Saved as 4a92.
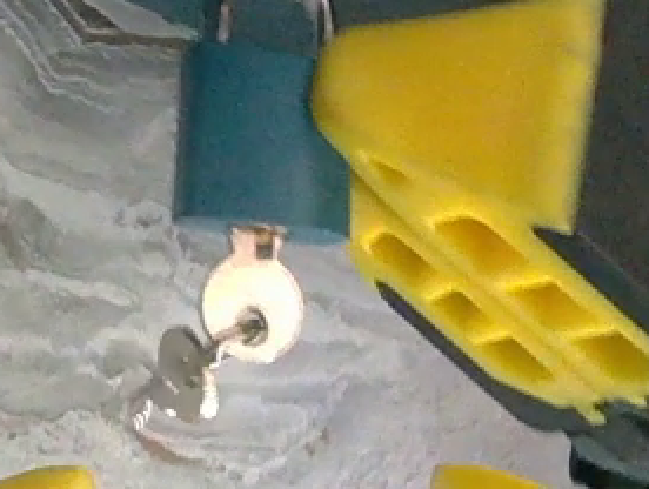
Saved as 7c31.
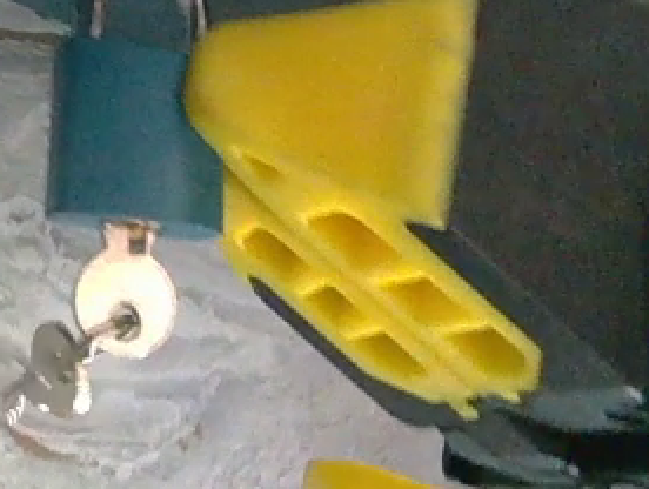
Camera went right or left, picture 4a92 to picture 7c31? right
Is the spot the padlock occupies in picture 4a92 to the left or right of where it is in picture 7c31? right
